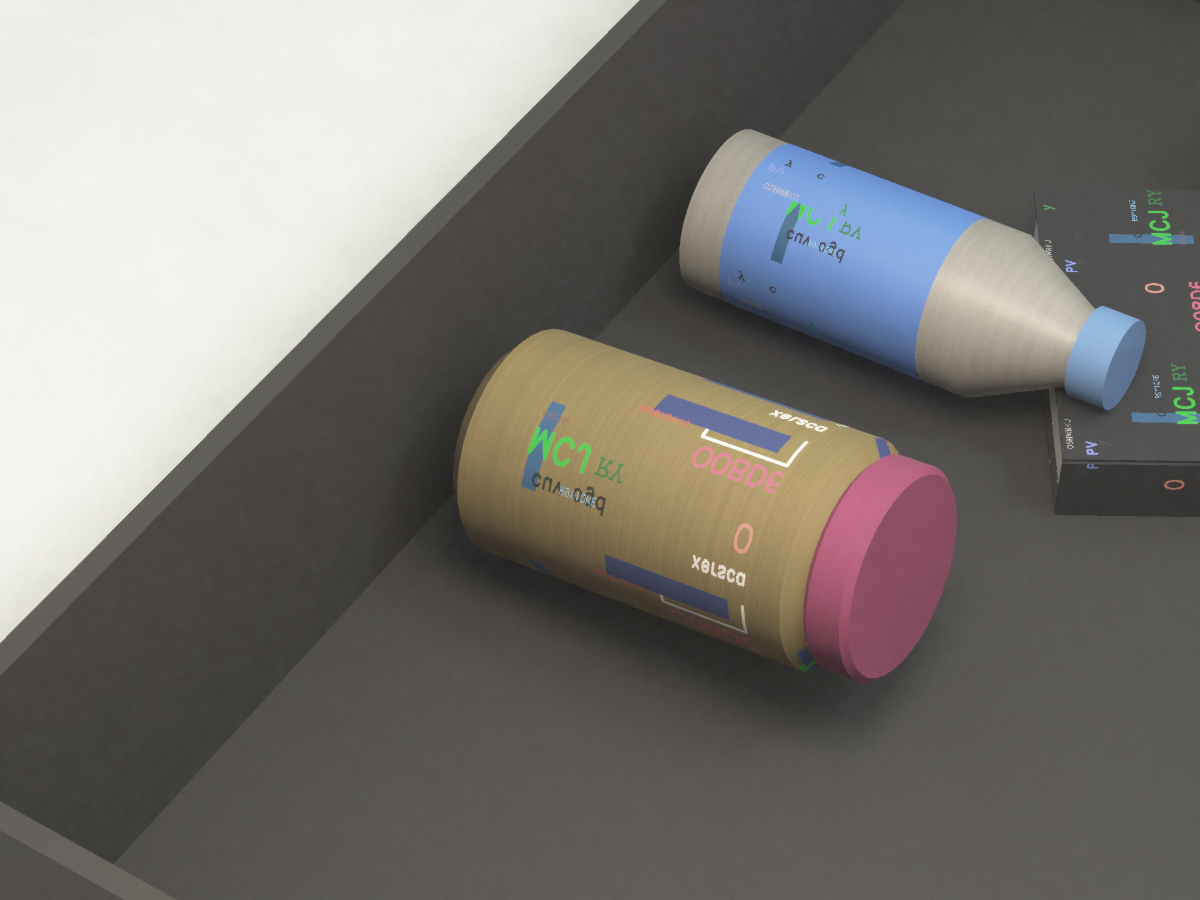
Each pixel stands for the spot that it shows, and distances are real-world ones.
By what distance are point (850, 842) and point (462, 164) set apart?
0.32 meters

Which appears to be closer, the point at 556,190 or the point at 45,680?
the point at 45,680

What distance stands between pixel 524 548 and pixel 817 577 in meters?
0.10

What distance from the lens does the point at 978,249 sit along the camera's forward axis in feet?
3.76

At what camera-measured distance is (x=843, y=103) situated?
1.29 metres

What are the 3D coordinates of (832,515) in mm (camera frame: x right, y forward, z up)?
(66, 1036, -19)

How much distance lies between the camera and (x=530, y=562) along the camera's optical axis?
1099 mm

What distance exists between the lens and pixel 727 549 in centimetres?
104.5

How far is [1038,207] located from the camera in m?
1.22

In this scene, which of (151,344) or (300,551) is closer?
(300,551)

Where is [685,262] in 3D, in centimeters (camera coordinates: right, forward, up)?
(2.8, 118.7, 6.1)

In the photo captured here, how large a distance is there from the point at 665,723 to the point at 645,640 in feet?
0.11

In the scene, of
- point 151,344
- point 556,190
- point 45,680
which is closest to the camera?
point 45,680

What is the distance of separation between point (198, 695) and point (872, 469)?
0.20 m

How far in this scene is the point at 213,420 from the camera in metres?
1.19

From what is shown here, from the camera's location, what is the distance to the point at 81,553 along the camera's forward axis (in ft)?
3.75

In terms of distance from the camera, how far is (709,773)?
108.4cm
